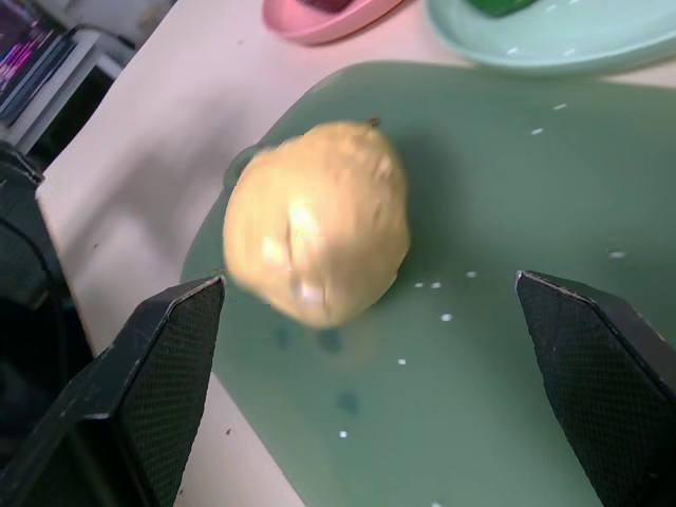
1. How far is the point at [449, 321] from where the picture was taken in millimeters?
165 millimetres
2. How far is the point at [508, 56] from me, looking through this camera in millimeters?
199 millimetres
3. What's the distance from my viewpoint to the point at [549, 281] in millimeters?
87 millimetres
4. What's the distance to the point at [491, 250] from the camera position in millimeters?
167 millimetres
